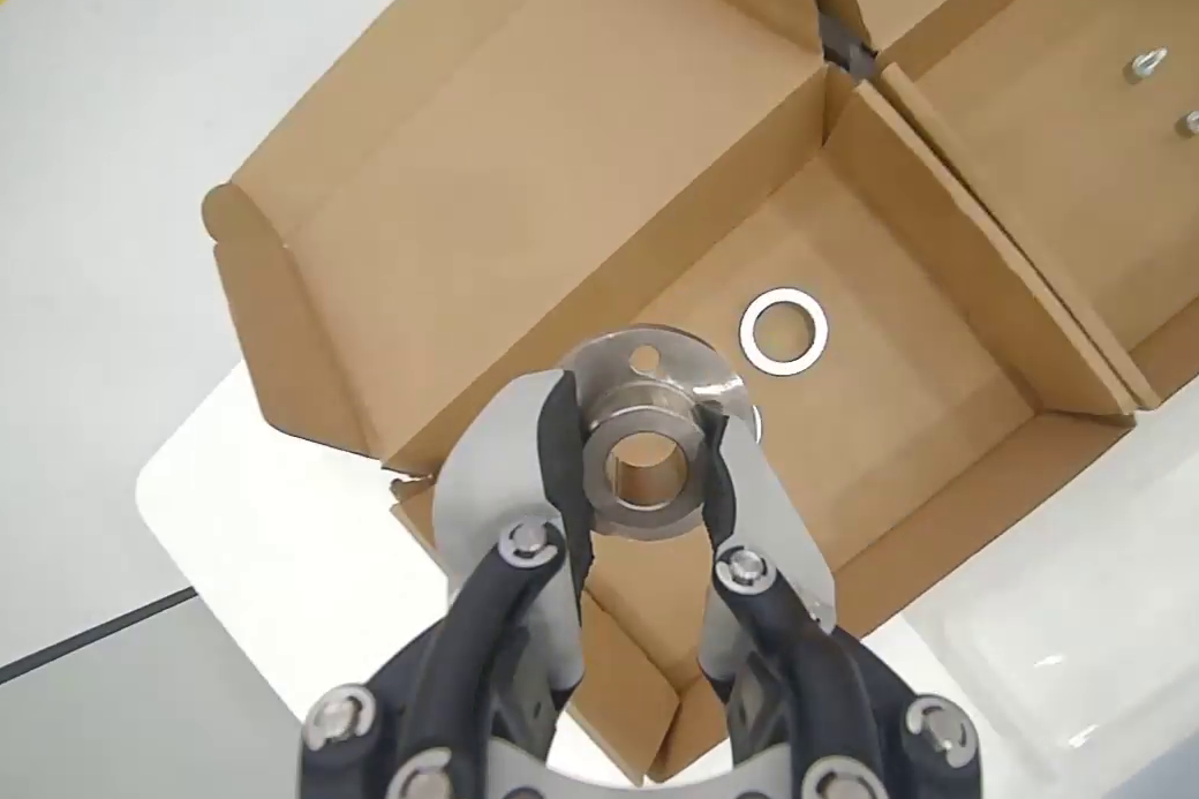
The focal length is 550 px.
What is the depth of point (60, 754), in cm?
45.4
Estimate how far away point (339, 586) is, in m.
0.384
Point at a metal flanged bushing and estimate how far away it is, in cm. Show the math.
Location: (642, 384)
Edge pixels: (648, 327), (683, 532)
Size in pixels = √((683 − 648)² + (532 − 327)²) = 208 px
True size ≈ 5.1 cm
Depth = focal length × true size / size in pixels = 550 × 5.1 / 208 = 13.5 cm
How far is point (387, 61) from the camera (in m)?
0.353
